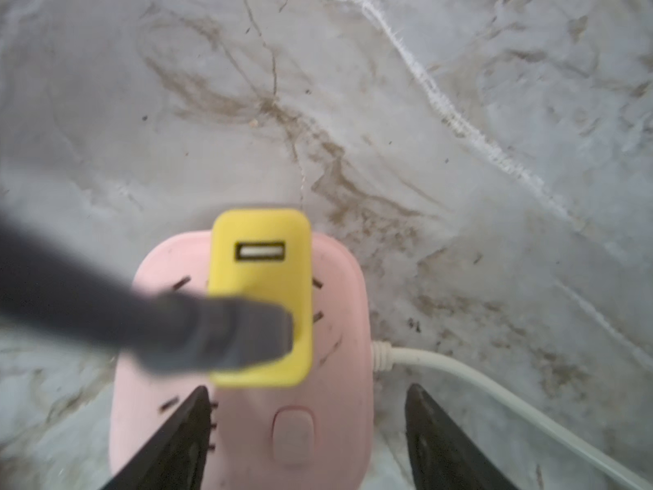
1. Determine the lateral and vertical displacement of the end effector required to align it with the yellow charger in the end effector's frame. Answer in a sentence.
It needs 1.2 cm to the left and 5.8 cm up.
